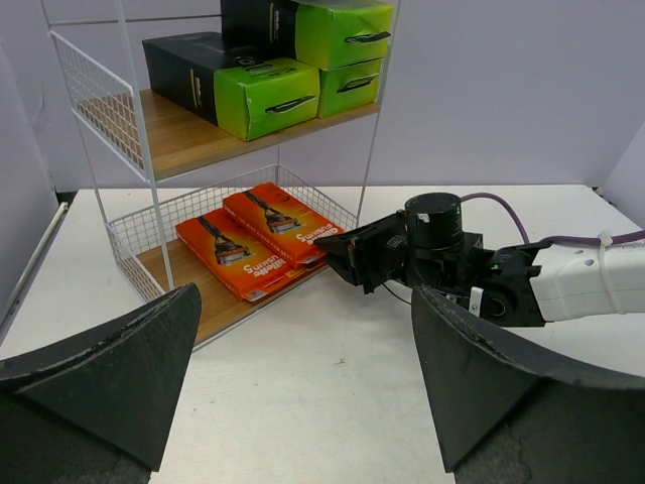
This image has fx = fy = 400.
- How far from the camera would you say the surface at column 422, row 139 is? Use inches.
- about 30.9 inches
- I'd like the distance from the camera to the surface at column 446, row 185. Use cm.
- about 86.6 centimeters
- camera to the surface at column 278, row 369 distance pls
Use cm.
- about 47.5 centimeters
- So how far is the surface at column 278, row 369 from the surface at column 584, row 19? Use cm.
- about 77.1 centimeters
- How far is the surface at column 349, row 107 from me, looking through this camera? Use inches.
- about 17.9 inches
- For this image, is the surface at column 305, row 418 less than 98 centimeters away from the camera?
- yes
